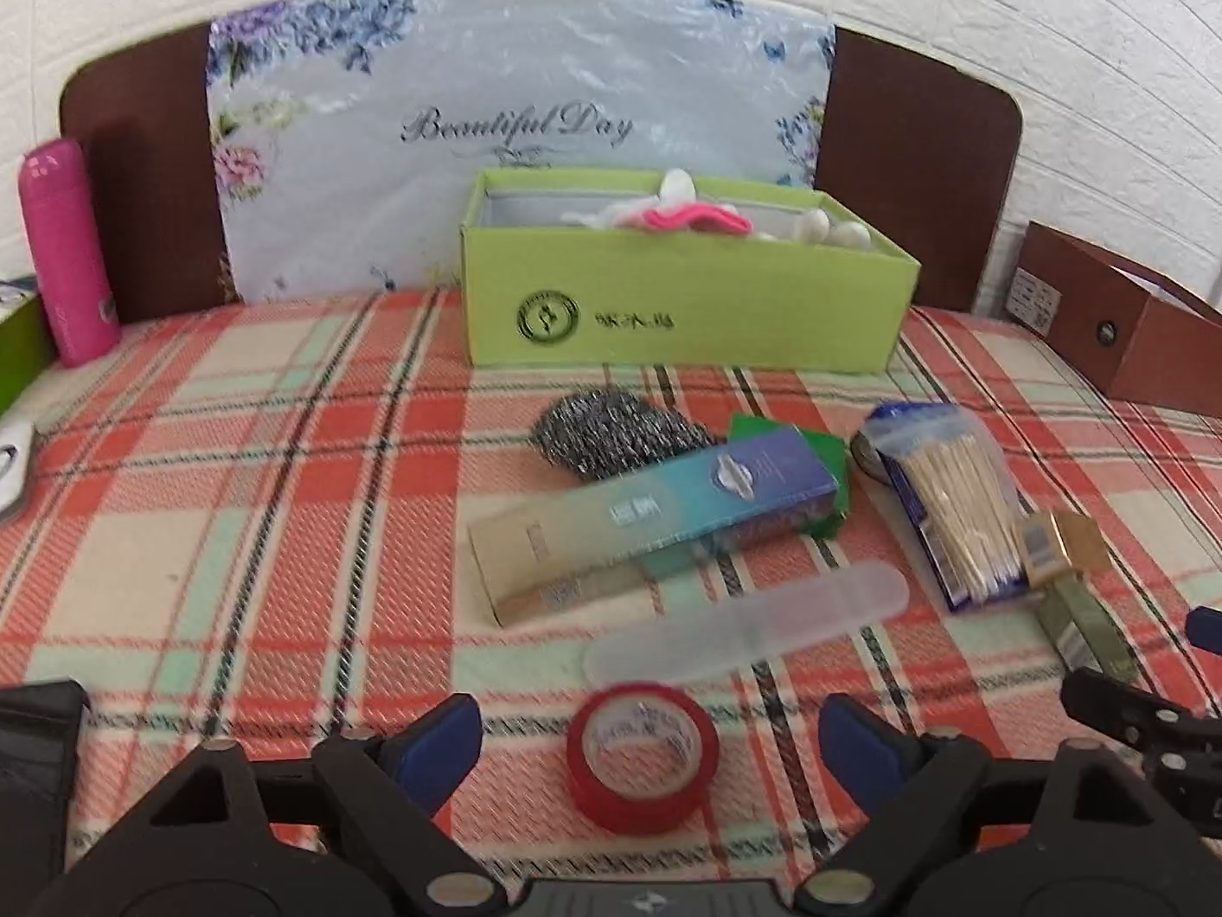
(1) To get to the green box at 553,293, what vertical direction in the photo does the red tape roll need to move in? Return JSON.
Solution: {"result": "up"}
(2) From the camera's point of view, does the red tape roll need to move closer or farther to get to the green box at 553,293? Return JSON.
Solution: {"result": "farther"}
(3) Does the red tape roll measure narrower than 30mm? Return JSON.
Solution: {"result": false}
